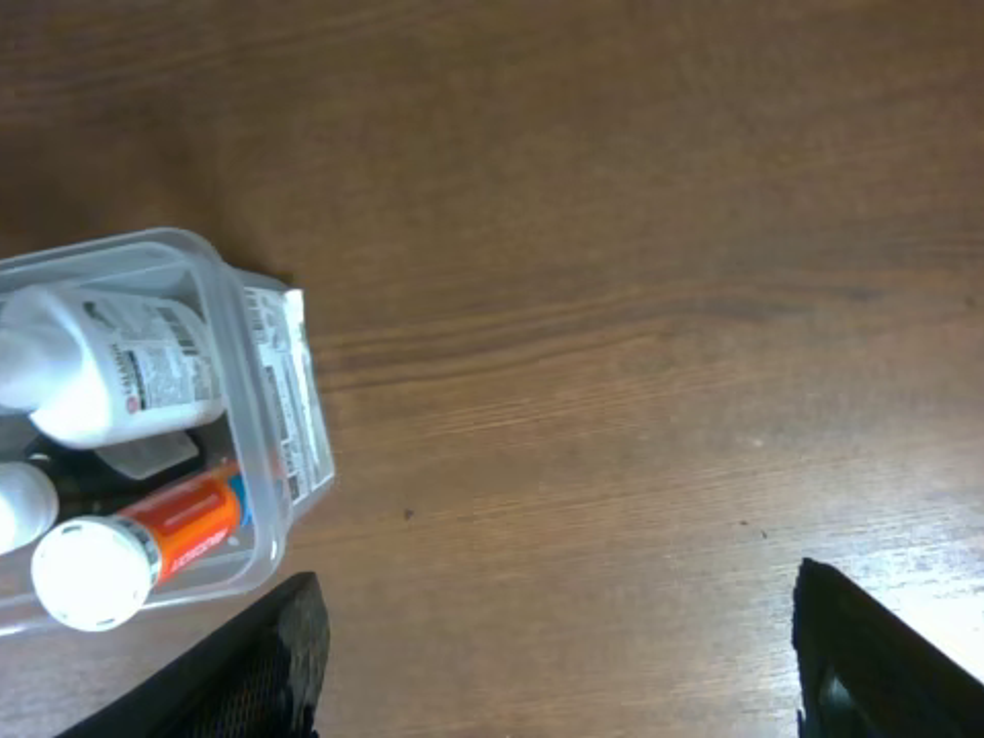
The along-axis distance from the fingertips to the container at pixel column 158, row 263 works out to 15.9 cm.
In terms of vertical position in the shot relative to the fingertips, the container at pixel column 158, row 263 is further up.
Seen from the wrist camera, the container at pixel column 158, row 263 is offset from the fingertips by 13.6 cm to the left.
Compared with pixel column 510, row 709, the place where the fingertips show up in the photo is higher.
